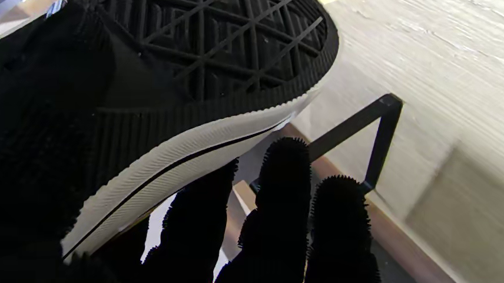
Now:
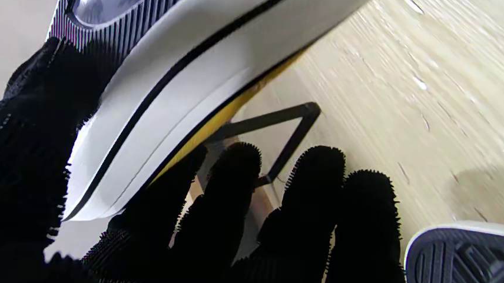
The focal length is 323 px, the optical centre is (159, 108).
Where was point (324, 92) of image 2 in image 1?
[398, 80]
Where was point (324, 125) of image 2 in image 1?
[412, 115]
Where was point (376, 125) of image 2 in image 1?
[484, 103]
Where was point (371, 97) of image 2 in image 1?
[462, 74]
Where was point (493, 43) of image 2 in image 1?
out of view
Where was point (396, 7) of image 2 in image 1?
out of view
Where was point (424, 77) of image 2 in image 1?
out of view
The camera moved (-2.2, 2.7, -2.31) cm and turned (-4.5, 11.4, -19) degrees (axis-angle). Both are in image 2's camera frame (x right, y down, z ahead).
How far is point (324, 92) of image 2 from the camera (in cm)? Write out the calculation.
Same point in image 1: (398, 80)
Lens distortion: small
With the camera's turn undone = (398, 80) rotated by (4.5, -11.4, 19) degrees = (312, 120)
Shift in y = 120 - 92 = 28 px
Pixels from centre = 120 - 108 = 12 px
Depth = (focal length × move down - pixels from centre × move ahead) / shift = (323 × 2.7 - 12 × (-2.31)) / 28 = (872.1 - (-27.72)) / 28 = 899.82 / 28 = 32.1 cm
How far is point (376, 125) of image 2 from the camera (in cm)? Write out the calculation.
Same point in image 1: (484, 103)
Lens distortion: too large to triangulate
Depth ≈ 26.4 cm
